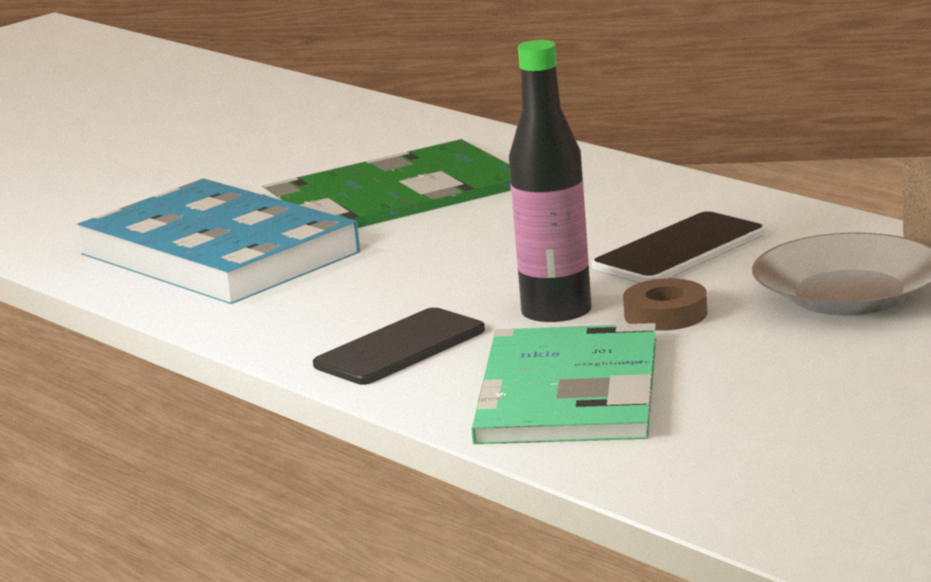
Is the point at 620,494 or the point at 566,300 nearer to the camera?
the point at 620,494

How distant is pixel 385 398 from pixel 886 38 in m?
3.02

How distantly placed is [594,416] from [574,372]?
0.09 metres

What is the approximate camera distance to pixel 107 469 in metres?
3.80

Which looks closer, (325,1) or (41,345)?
(41,345)

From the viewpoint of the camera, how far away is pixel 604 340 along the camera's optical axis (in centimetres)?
197.4

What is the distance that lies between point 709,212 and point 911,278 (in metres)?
0.25

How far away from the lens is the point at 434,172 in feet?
7.93

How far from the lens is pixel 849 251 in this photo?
2.11 m

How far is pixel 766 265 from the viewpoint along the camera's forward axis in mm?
2080

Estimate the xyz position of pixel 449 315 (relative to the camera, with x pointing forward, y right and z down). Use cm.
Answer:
(206.7, -1.4, 2.0)

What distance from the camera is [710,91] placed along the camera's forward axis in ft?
15.95

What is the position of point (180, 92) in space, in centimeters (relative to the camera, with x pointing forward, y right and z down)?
(279.3, -32.3, -22.6)

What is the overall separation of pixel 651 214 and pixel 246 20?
277.0cm

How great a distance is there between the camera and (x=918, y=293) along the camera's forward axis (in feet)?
6.72

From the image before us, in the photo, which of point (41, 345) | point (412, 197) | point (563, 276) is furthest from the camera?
point (41, 345)

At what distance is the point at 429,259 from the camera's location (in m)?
2.22
